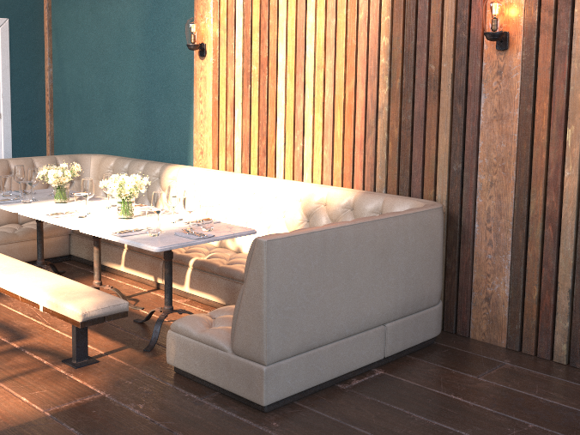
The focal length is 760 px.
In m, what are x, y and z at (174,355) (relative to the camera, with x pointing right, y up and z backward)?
(-0.62, -0.74, -4.11)

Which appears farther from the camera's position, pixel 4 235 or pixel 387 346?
pixel 4 235

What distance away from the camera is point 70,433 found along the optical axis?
3.45 meters

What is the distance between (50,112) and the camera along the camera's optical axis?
823 cm

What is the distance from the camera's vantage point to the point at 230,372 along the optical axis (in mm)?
3799

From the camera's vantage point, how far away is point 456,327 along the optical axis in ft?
16.3

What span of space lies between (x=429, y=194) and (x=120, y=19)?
3822 mm

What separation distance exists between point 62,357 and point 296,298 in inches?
60.4

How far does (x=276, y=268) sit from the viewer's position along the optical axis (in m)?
3.60

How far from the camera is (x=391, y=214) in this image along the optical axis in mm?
4264

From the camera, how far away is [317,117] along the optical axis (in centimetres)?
553

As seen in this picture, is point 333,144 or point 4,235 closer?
point 333,144

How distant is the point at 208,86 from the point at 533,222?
3.03m

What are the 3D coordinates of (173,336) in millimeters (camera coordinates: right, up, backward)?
(-624, -637, -4095)

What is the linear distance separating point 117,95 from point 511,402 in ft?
16.2

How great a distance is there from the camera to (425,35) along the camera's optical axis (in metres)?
4.81

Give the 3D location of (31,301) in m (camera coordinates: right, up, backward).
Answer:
(-1.48, -0.48, -4.32)

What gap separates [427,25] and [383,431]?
2.57 metres

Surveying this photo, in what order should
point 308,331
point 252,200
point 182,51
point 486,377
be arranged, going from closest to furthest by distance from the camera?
point 308,331 < point 486,377 < point 252,200 < point 182,51

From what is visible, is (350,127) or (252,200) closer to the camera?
(350,127)

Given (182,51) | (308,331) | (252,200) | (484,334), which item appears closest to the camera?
(308,331)

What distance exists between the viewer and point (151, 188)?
21.6 ft

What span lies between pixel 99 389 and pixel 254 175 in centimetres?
242
